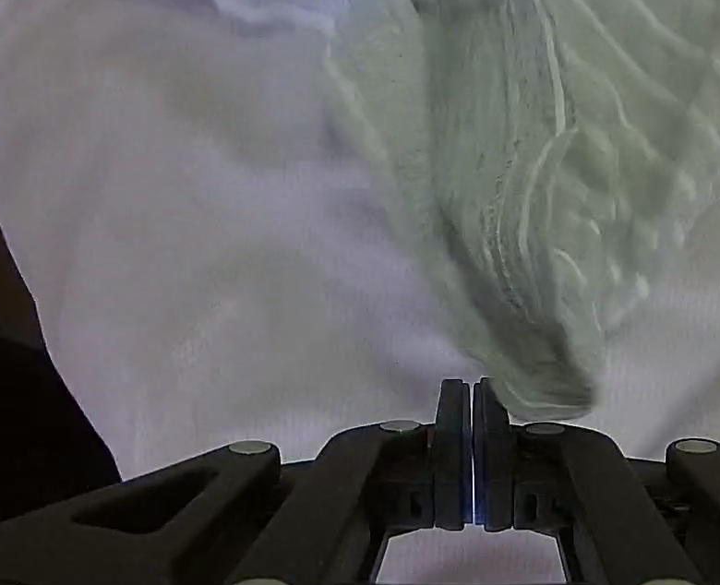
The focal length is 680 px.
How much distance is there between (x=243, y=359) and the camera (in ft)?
0.757

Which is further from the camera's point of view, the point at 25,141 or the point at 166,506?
the point at 25,141

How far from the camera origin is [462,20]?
0.737 feet

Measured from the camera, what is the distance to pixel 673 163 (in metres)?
0.203

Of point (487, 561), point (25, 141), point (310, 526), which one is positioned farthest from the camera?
point (25, 141)

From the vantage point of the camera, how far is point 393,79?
0.727 ft

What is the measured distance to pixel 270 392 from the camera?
0.743ft

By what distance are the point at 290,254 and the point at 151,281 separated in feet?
0.188

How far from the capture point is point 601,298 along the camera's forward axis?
0.200 meters

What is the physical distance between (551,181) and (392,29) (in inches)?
2.99

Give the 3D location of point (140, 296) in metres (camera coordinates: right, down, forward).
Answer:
(-0.082, 0.002, 0.249)

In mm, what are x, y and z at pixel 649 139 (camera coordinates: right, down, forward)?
(93, -49, 207)

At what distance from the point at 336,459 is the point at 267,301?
144mm

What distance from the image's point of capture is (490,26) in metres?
0.220

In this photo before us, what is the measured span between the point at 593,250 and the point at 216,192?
0.130 metres

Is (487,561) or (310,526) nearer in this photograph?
(310,526)

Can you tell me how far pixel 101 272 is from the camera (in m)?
0.258

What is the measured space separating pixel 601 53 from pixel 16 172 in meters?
0.248

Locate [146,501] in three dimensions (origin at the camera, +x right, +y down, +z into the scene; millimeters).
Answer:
(-27, 26, 80)

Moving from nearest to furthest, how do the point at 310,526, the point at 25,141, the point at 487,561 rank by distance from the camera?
the point at 310,526 → the point at 487,561 → the point at 25,141

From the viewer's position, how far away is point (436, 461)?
101mm

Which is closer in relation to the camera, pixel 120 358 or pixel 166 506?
pixel 166 506

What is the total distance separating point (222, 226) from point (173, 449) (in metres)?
0.081
